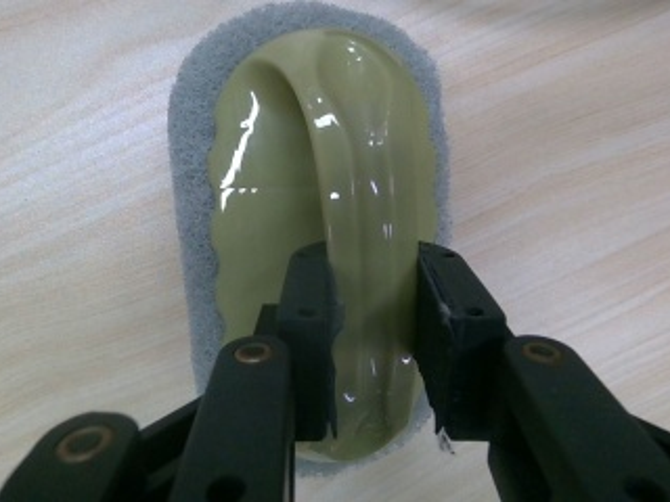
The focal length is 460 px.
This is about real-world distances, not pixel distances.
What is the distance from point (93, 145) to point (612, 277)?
8.11 inches

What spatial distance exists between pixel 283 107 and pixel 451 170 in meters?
0.088

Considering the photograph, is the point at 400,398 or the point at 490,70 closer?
the point at 400,398

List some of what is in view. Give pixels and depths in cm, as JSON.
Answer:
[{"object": "handle", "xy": [356, 210], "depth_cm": 9.4}]

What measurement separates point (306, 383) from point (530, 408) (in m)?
0.034

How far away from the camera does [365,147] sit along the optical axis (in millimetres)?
94

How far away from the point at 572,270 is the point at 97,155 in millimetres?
185

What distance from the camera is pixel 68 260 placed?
0.154 m

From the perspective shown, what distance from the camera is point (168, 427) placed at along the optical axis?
6.8cm

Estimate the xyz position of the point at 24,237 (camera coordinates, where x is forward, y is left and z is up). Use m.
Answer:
(0.150, 0.104, 0.005)

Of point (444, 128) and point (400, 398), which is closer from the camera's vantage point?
point (400, 398)

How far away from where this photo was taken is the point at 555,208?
18.0 cm

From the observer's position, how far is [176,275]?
0.161 meters

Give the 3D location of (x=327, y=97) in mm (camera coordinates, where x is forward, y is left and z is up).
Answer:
(94, 2, 32)

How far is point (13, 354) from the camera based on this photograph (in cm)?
15.7

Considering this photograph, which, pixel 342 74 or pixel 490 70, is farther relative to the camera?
pixel 490 70

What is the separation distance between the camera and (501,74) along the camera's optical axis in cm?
16.6

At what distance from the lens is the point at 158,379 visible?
0.168m
